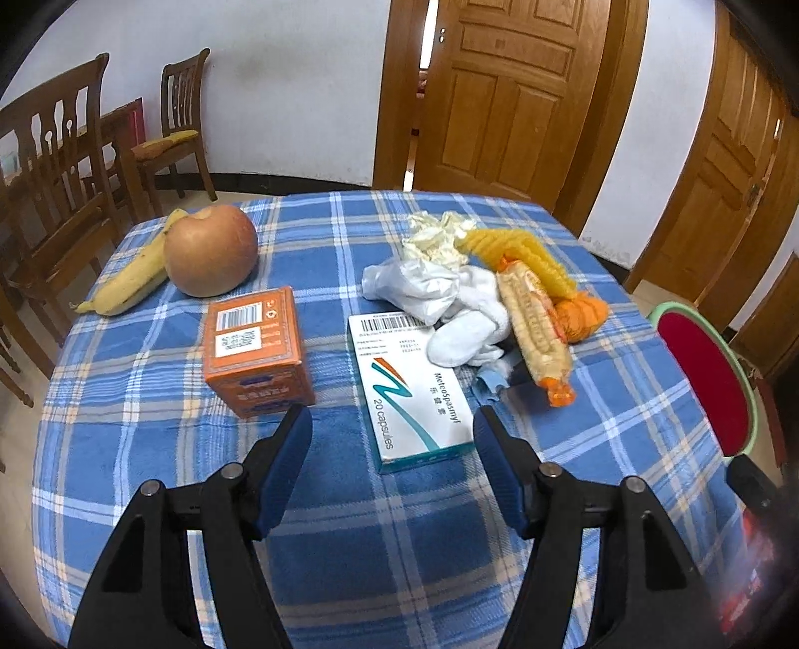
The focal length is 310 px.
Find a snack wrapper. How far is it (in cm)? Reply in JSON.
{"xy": [535, 325], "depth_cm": 15.2}
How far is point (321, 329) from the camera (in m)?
0.193
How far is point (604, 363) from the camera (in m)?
0.200
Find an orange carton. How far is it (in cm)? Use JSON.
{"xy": [255, 350], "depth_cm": 11.9}
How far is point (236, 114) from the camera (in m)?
1.137
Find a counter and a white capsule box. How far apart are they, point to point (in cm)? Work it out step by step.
Counter: pixel (350, 524), depth ≈ 11.9 cm
White capsule box: pixel (411, 387), depth ≈ 14.9 cm
Offset in the image plane ≈ 6.7 cm
Depth offset = 14.9 - 11.9 = 3.0 cm
Distance = √(offset in the image plane² + depth offset²) = √(6.7² + 3.0²) = 7.3 cm
